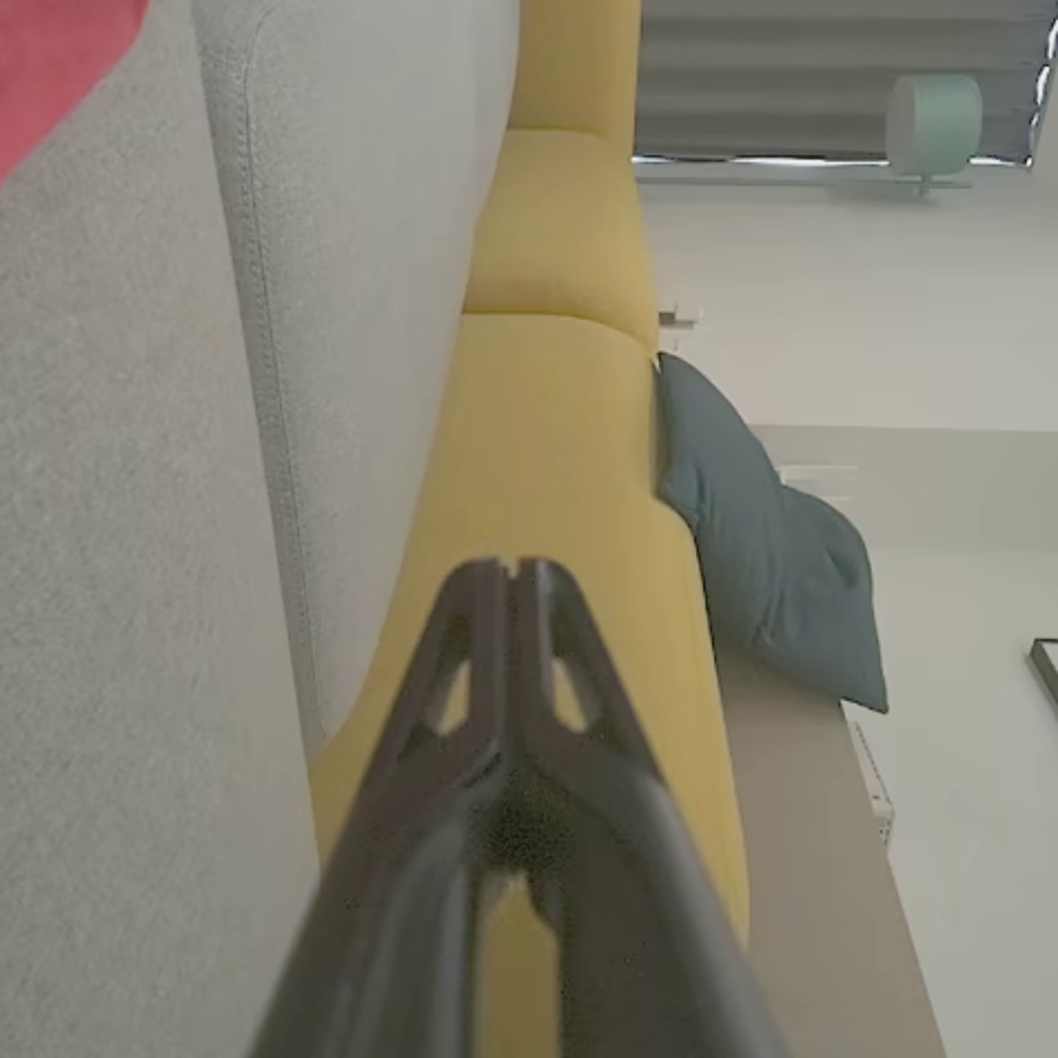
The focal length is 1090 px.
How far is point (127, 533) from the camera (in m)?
0.299
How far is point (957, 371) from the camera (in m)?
2.315
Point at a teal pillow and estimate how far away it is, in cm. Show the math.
Location: (784, 553)
Edges: (708, 382), (828, 693)
Size in the image = sqrt((828 - 708)^2 + (693 - 382)^2) = 333 px
Actual size ≈ 46.1 cm
Depth = focal length * actual size / size in the image = 1090 * 46.1 / 333 = 150.9 cm
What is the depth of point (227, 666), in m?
0.389
